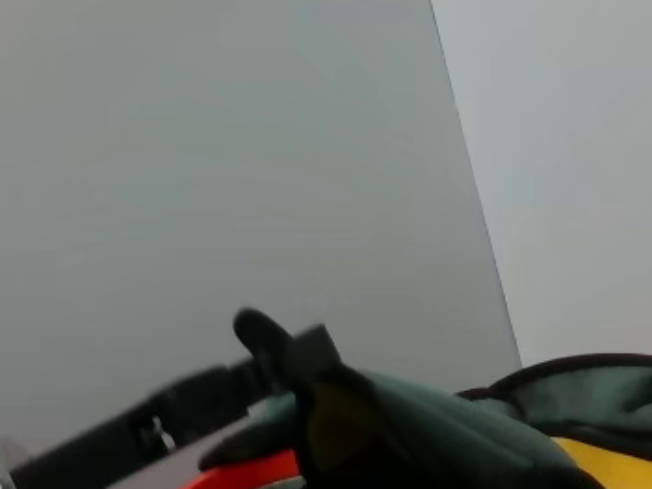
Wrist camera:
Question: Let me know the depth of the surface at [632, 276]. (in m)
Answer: 0.720

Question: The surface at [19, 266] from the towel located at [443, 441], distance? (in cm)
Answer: 34.3

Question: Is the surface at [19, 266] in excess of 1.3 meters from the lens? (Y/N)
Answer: N

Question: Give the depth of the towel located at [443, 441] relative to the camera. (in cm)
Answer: 53.1

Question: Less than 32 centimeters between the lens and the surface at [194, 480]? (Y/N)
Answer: N

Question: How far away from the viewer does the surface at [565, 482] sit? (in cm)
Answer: 51.9

